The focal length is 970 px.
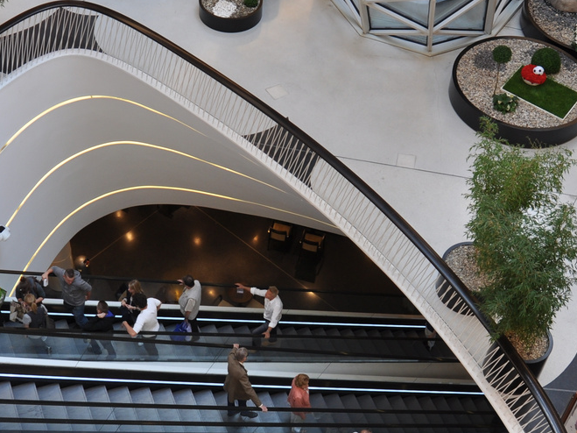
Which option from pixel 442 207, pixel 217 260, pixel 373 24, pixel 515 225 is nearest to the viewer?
pixel 515 225

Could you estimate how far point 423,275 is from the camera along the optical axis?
1285 cm

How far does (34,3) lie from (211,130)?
417 cm

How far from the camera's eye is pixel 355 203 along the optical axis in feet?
44.3

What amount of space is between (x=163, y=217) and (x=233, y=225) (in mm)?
1528

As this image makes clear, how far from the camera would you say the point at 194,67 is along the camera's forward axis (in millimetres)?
14857

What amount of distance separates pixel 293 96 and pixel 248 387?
18.5 ft

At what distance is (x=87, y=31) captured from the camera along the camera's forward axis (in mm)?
15542

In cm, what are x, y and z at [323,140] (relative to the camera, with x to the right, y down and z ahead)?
(52, -114, 1489)

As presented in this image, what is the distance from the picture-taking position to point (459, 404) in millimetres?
14672

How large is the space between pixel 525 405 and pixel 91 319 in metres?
5.60

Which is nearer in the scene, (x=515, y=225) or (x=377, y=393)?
(x=515, y=225)

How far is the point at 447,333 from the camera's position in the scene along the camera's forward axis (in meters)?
12.7

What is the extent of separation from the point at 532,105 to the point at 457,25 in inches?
87.5

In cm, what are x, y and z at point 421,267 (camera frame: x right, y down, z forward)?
(173, 67, 1282)

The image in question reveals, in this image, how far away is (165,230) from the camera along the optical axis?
20.3 meters

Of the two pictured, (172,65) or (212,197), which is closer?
(172,65)

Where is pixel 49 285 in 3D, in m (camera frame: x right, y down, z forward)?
(-3.15, 0.91, 12.65)

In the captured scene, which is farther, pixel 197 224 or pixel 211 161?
pixel 197 224

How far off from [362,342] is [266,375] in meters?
2.38

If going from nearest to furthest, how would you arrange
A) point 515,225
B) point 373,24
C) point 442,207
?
1. point 515,225
2. point 442,207
3. point 373,24

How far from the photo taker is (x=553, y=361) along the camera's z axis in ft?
40.7

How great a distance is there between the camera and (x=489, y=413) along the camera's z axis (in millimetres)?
14551
